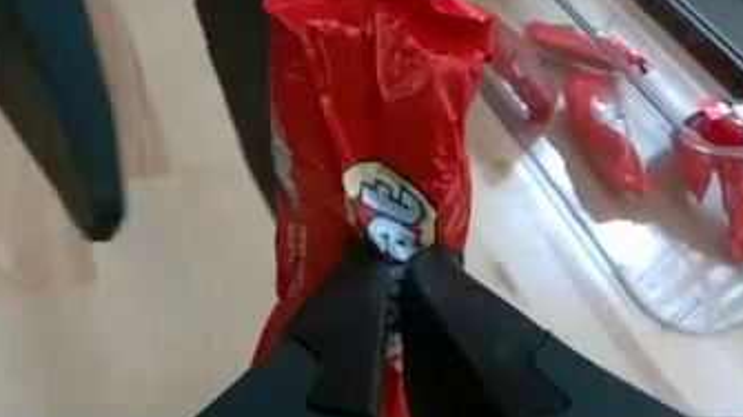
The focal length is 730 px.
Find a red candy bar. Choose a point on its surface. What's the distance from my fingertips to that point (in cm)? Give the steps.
Where the fingertips would meet: at (410, 283), depth ≈ 10.9 cm
Red candy bar: at (595, 112), depth ≈ 40.8 cm
Forward = object depth - fingertip depth = 40.8 - 10.9 = 29.9 cm
Right of the fingertips ≈ 13.3 cm
Down from the fingertips ≈ -4.5 cm
Distance = sqrt(forward^2 + right^2 + down^2) = sqrt(29.9^2 + 13.3^2 + (-4.5)^2) = 33.0 cm
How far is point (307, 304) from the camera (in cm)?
8.3
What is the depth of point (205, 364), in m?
0.26
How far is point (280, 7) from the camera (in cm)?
10.5
